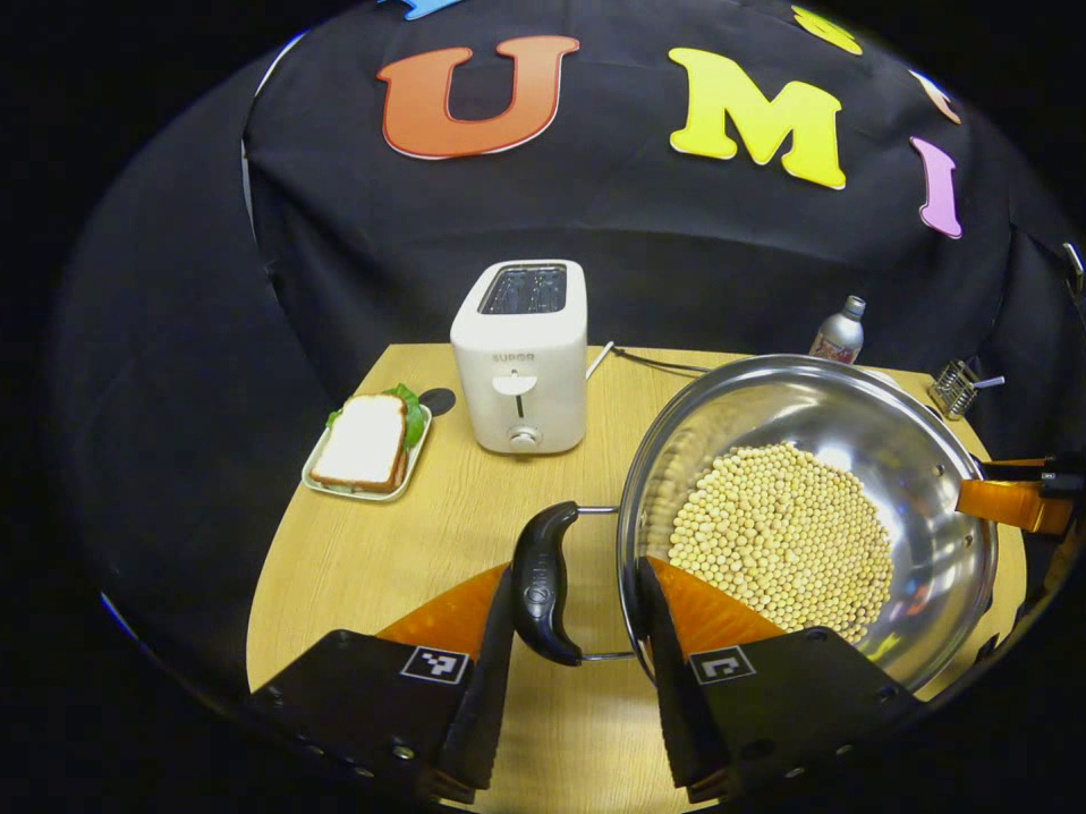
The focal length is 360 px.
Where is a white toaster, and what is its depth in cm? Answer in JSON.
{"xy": [518, 328], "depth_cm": 21.8}
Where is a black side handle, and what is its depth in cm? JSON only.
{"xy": [539, 562], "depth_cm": 12.4}
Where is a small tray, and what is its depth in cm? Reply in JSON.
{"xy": [316, 486], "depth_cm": 25.0}
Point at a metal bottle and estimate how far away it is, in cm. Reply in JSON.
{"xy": [841, 333], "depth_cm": 39.3}
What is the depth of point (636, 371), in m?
0.416
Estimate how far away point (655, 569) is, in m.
0.123
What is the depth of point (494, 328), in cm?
21.8
